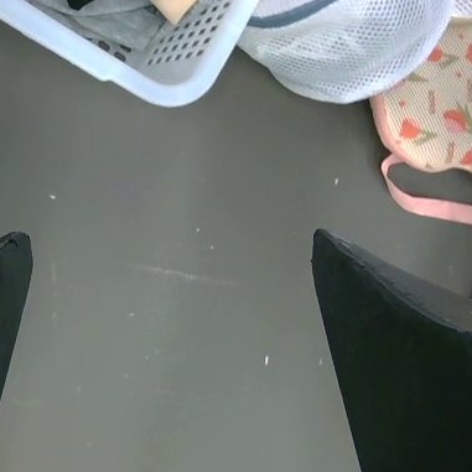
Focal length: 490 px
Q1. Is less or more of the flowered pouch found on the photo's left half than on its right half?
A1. Less

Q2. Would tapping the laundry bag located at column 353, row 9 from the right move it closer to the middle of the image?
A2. Yes

